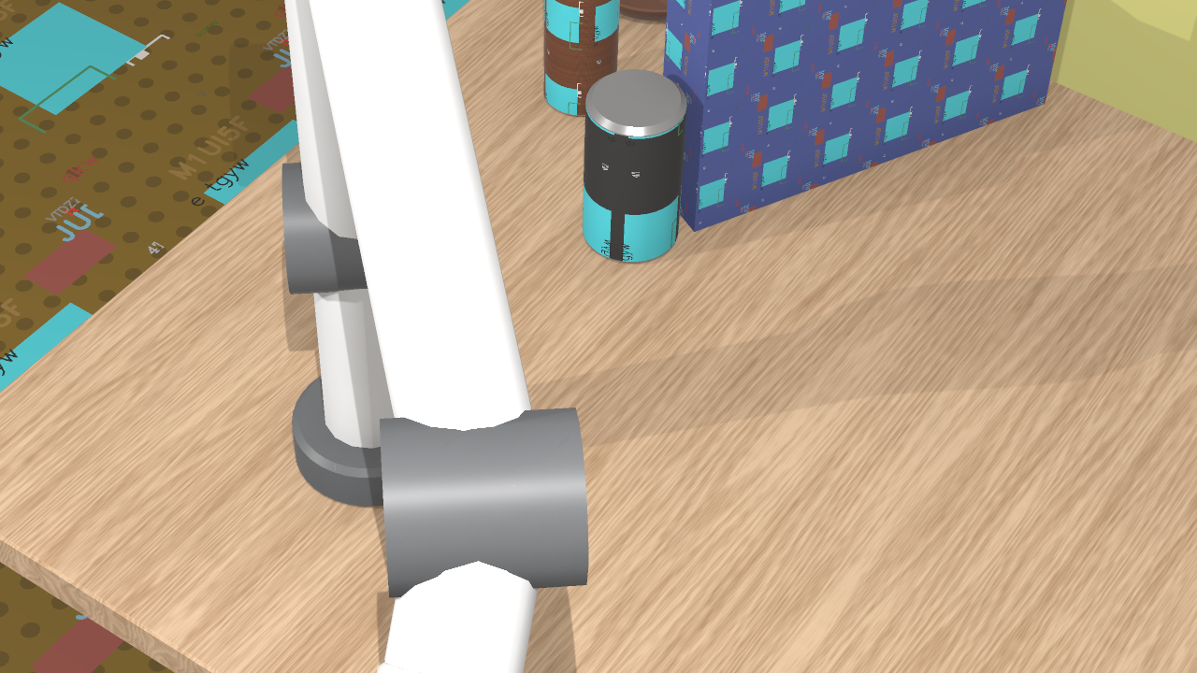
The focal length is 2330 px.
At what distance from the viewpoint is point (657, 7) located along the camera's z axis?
177.1 cm

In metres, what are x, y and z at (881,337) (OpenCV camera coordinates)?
(0.187, 0.001, 1.540)

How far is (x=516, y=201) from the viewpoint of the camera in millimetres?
1623

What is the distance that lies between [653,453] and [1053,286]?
0.315 meters

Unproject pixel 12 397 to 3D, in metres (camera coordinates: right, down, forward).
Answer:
(-0.373, 0.039, 1.484)

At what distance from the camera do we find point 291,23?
1.166 metres

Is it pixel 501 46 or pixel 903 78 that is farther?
pixel 501 46

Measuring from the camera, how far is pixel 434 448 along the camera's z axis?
36.45 inches

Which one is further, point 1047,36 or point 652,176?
point 1047,36

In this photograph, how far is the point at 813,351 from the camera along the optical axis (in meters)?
1.529

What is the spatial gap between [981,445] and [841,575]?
14.3 cm

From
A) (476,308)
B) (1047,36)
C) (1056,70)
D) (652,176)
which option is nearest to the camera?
(476,308)

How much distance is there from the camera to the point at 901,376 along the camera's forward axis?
4.974ft

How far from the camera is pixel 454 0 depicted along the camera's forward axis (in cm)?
291.5

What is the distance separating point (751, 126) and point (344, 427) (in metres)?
0.356

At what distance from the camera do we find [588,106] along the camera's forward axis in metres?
1.512

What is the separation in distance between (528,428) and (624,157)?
0.597 metres
